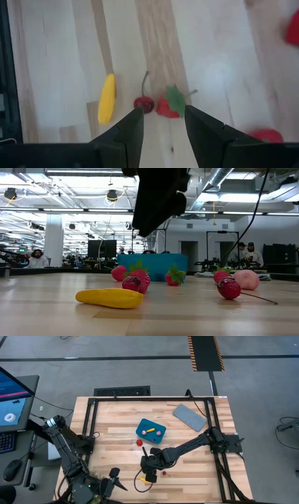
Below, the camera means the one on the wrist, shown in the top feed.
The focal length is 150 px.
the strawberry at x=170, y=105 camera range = 0.168m
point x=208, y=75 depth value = 0.185m
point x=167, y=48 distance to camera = 0.192m
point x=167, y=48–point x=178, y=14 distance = 0.046m
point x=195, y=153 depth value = 0.088m
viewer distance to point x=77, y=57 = 0.204m
